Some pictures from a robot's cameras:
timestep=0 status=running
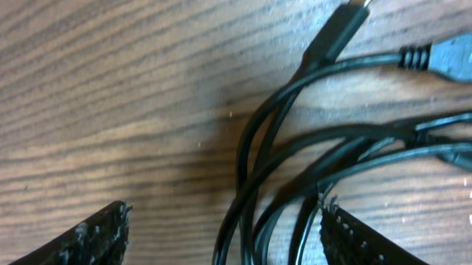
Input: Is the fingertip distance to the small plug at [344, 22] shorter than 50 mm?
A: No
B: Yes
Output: A
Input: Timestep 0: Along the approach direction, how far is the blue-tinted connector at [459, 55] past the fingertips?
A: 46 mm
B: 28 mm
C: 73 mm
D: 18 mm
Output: B
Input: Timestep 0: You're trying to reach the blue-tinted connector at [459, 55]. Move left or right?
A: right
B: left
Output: A
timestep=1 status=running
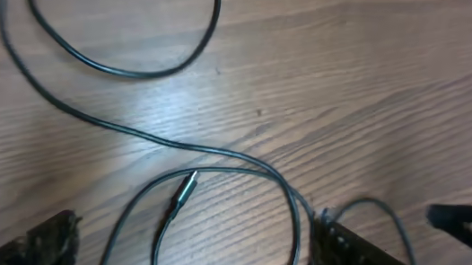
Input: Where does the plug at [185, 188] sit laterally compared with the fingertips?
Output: Left by 11 mm
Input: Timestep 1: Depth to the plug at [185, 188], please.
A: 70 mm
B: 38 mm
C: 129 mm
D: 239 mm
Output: D
